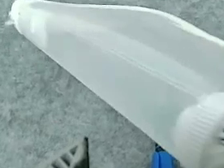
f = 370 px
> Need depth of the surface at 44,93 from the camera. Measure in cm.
Around 27.7 centimetres
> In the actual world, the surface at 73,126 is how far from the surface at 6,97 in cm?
Around 6.1 centimetres
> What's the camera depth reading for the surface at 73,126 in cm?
Around 25.2 centimetres
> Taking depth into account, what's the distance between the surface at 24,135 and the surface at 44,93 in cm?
Around 3.9 centimetres
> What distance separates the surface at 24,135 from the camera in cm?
Around 25.2 centimetres
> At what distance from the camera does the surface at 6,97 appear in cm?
Around 27.8 centimetres
